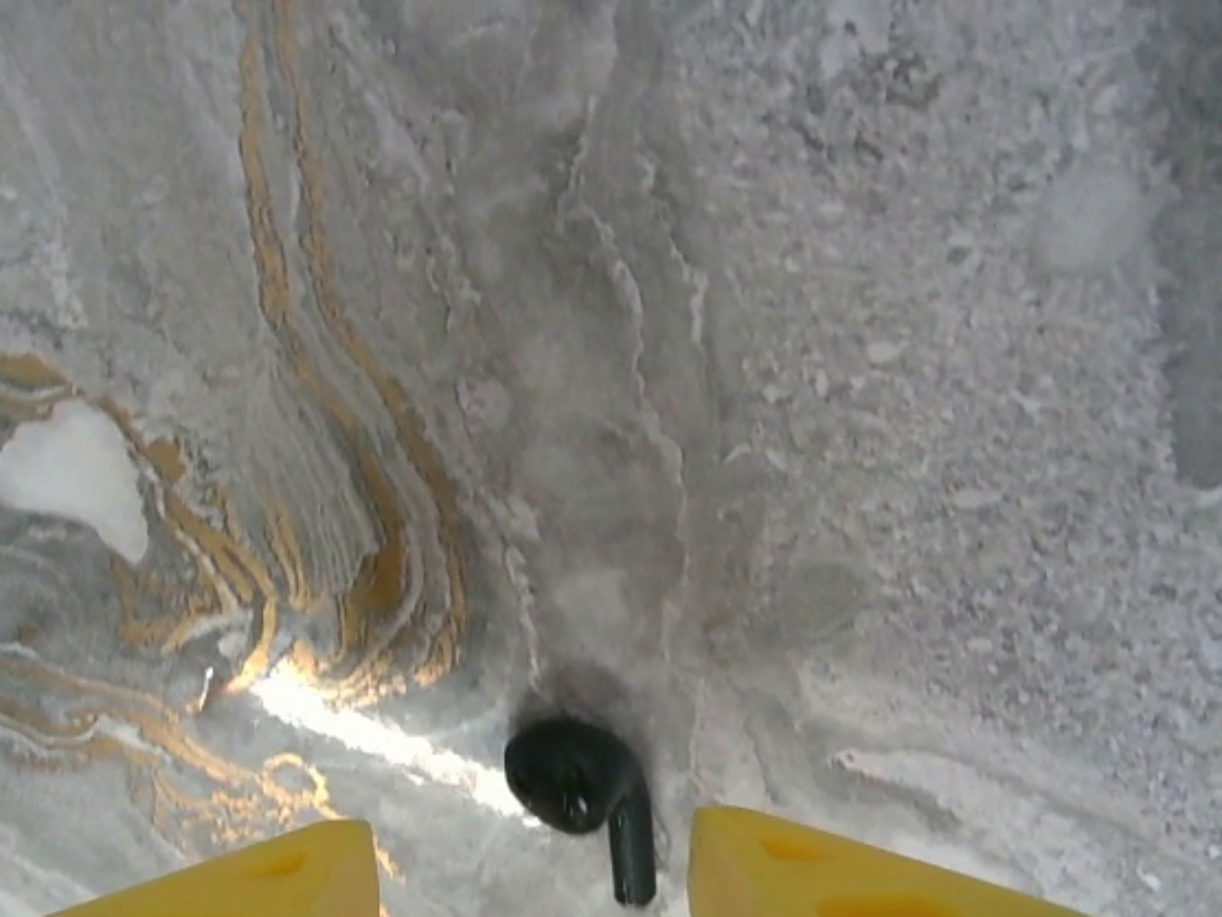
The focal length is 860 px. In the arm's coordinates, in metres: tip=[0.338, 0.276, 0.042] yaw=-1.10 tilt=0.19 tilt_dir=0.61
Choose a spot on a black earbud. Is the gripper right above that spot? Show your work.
Black earbud: pixel (571, 768)
Going straight down, the gripper lands at: (535, 750)
Offset right in the image ~ 0.005 m
Offset up in the image ~ -0.001 m
Image right, in the arm's axes = (cos(yaw), sin(yaw)) = (cos(-1.10), sin(-1.10)) = (0.454, -0.891)
Image up, in the arm's axes = (-sin(yaw), cos(yaw)) = (0.891, 0.454)
Move = offset right * image right + offset up * image up = 0.005 * (0.454, -0.891) + (-0.001) * (0.891, 0.454) = (0.001, -0.005) m
Target = tip + move = (0.338, 0.276) + (0.001, -0.005) = (0.339, 0.271) m
Distance to move = sqrt(0.001**2 + (-0.005)**2) = 0.005 m
Lined up (within 0.02 m)? 0.005 < 0.02, so yes
